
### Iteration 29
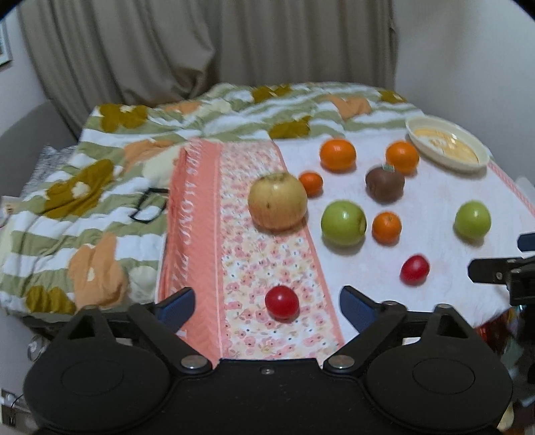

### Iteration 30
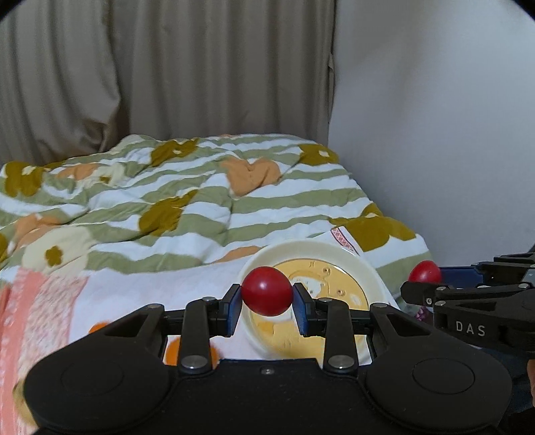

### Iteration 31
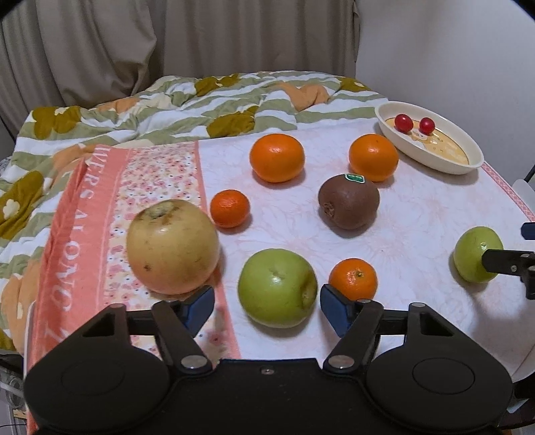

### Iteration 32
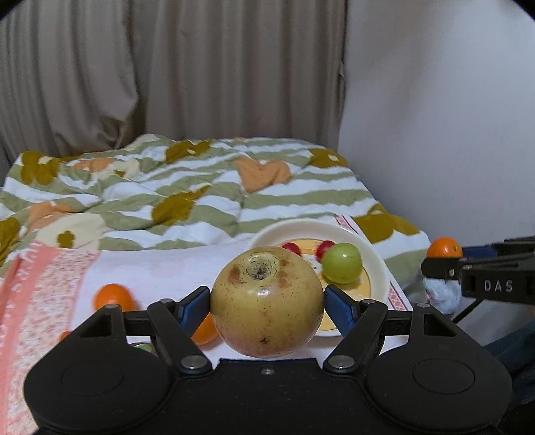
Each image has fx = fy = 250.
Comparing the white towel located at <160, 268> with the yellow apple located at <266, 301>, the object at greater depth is the white towel.
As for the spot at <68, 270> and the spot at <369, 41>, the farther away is the spot at <369, 41>.
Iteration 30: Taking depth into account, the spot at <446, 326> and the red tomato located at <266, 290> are 107 mm apart.
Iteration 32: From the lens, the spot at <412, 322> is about 80 mm away.
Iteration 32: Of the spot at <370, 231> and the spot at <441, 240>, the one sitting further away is the spot at <370, 231>.
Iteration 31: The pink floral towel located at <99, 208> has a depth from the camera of 249 mm.
